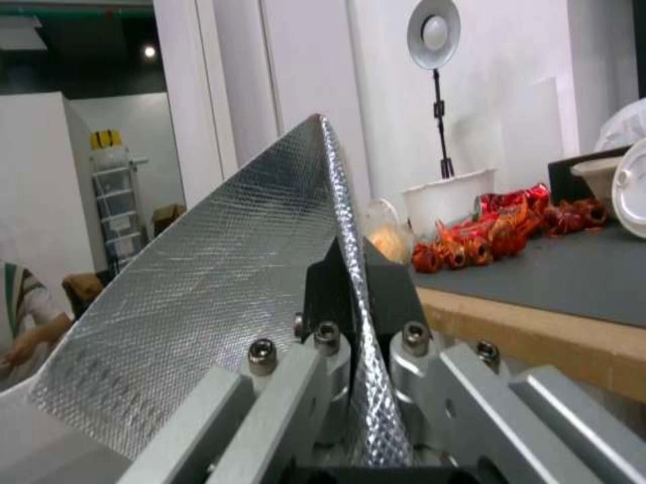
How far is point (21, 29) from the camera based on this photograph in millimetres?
4390

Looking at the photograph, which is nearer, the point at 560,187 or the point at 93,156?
the point at 560,187

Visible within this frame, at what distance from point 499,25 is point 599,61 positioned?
0.825 ft

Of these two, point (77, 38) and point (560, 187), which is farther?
point (77, 38)

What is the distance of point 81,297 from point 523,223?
106.77 inches

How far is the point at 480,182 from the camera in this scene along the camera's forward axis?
70.9 cm

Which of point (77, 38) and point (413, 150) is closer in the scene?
point (413, 150)

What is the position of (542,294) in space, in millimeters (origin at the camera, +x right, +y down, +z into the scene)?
(204, 34, 302)

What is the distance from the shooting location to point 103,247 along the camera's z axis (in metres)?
3.486

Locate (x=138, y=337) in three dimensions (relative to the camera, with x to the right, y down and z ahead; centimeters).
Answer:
(-9.5, 3.6, 16.8)

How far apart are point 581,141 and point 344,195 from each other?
0.911 m

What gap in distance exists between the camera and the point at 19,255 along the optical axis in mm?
2808

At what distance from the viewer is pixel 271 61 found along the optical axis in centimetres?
144.3

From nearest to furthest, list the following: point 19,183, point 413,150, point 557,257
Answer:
point 557,257 → point 413,150 → point 19,183

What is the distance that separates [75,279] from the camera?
7.625 feet

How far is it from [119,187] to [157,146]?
4.871 ft

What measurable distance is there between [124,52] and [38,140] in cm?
296.0

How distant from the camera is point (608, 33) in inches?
31.94

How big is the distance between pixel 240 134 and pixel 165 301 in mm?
1313

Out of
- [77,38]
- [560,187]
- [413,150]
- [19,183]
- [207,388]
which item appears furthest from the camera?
[77,38]

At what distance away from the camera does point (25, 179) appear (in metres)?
2.856

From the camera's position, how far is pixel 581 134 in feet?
2.576

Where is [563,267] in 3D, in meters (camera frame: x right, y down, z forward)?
(0.263, 0.018, 0.354)
